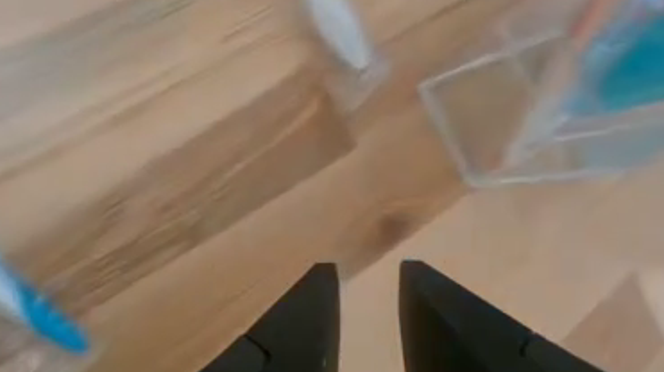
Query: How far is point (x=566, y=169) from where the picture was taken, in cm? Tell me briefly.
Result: It's about 30.3 centimeters away.
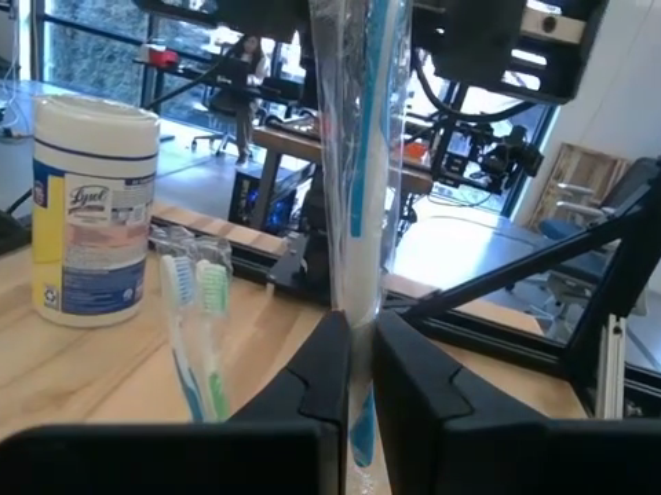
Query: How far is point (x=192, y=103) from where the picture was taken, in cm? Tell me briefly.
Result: It's about 454.4 centimeters away.
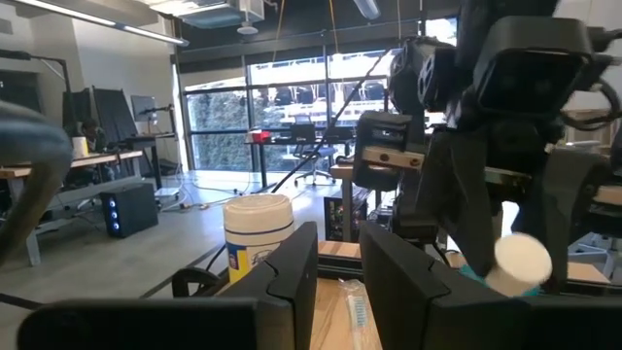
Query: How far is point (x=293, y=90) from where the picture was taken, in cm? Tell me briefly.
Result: It's about 500.5 centimeters away.
